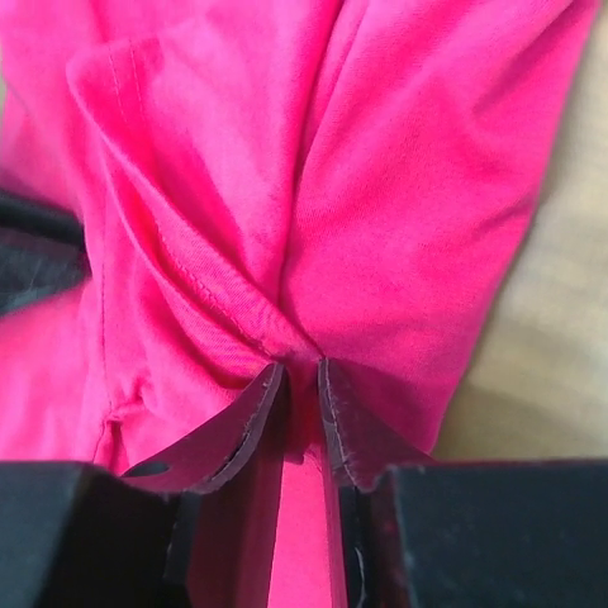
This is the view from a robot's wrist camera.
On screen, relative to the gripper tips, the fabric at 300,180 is higher.
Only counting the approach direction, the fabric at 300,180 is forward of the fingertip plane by 0.03 meters.
